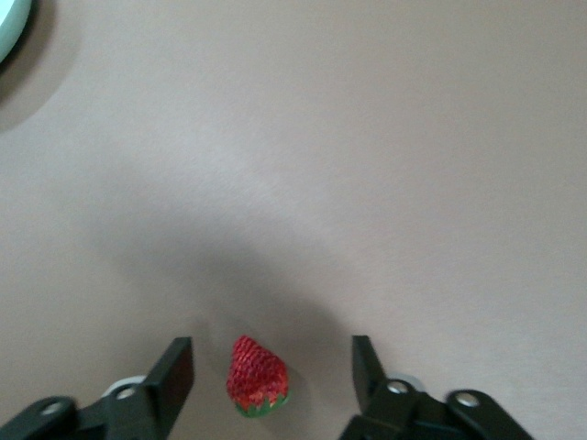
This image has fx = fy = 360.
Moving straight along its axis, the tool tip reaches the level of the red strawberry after 1 cm.
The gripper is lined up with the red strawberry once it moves 1 cm left and 2 cm down.
